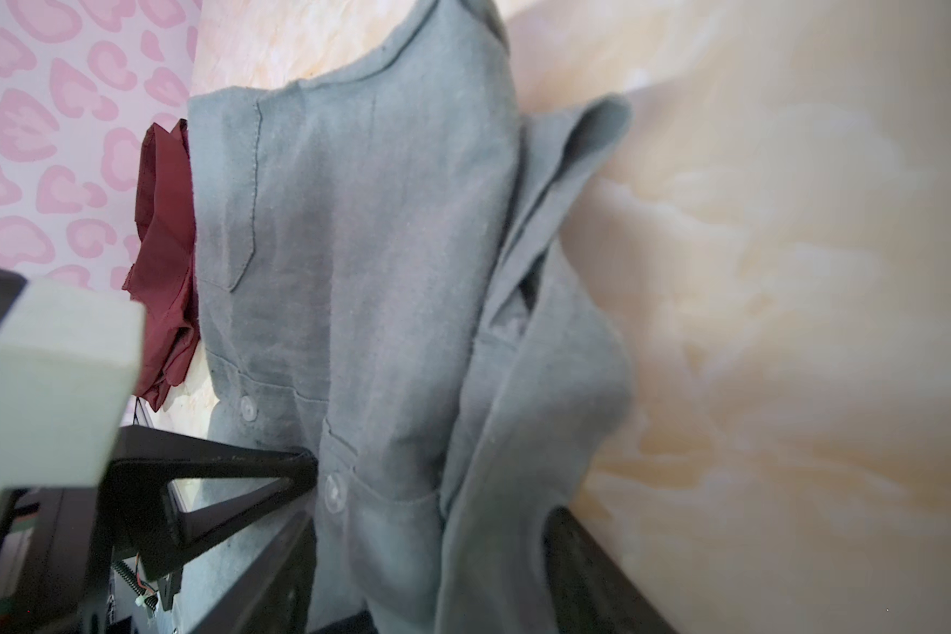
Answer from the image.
the on-screen vertical direction for getting the pale button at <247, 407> to the maroon shirt at <161, 277> is up
To place the maroon shirt at <161, 277> at the grey cloth at <413, 346>, the robot would have to move it horizontally to the right in the image.
The pale button is placed, relative to the grey cloth at <413, 346>, to the left in this shot.
versus the maroon shirt at <161, 277>, the pale button in camera depth: closer
Pushing the grey cloth at <413, 346> to the pale button moves it, in depth from the camera, farther
